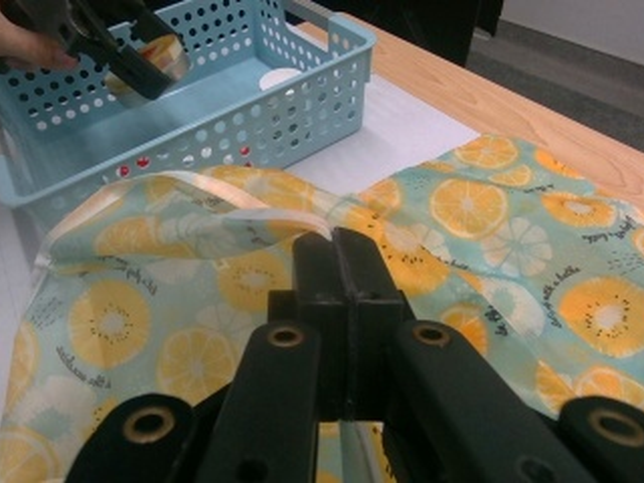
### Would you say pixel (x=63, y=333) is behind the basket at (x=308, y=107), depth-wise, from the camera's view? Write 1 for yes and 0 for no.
0

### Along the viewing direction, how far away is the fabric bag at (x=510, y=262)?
Roughly 29.5 centimeters from the viewpoint.

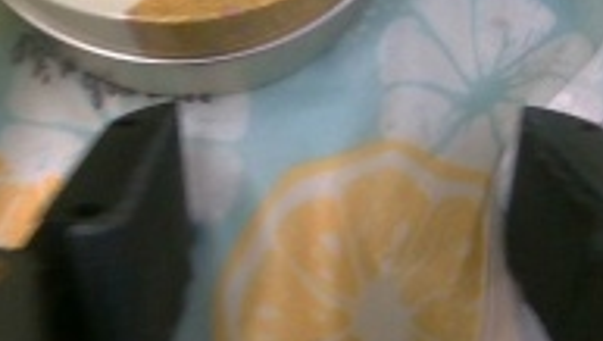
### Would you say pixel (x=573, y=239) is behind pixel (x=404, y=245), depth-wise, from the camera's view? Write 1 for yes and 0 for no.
0

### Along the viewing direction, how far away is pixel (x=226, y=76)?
Roughly 10.7 centimeters from the viewpoint.

